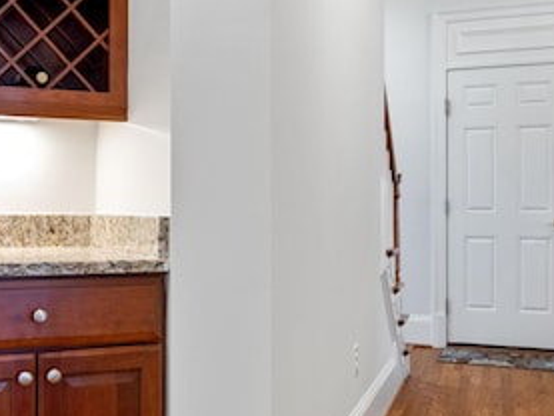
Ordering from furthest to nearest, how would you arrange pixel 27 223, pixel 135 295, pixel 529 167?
pixel 529 167, pixel 27 223, pixel 135 295

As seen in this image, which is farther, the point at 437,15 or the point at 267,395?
the point at 437,15

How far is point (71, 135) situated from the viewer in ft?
7.77

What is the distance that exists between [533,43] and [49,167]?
4275 millimetres

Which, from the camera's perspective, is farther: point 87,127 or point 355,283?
point 355,283

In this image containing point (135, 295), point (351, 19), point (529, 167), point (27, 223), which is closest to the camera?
point (135, 295)

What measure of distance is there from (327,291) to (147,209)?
37.3 inches

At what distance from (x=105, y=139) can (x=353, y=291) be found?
1.36 metres

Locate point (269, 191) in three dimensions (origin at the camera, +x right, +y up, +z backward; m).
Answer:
(-0.03, 0.05, -2.07)

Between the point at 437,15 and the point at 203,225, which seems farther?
the point at 437,15

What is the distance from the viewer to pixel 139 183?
2.07m

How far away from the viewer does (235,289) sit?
6.54 ft

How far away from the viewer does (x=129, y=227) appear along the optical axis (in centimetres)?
211

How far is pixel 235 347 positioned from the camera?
6.55 ft

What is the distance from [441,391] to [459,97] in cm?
229

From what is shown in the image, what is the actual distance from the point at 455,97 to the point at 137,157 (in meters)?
4.12

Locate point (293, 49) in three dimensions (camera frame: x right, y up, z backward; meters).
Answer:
(0.04, 0.48, -2.32)

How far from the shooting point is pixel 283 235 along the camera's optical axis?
2209mm

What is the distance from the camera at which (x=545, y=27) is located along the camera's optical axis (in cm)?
564

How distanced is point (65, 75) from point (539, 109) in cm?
433

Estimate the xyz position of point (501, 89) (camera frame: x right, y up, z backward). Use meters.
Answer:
(1.57, 0.85, -5.72)

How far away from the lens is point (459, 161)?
5795 millimetres

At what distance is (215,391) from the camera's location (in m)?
1.96
